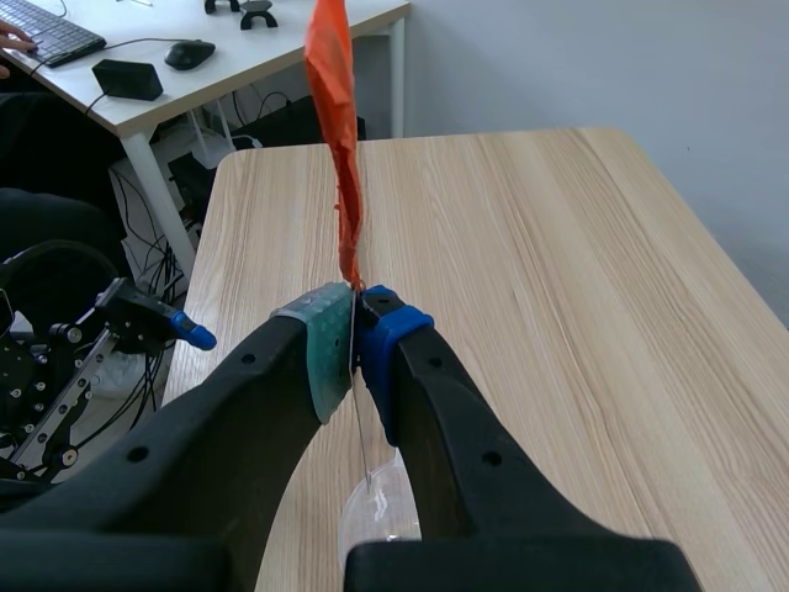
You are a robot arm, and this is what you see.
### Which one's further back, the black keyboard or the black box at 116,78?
black keyboard

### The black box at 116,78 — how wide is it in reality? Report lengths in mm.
60

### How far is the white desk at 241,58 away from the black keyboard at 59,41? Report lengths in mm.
384

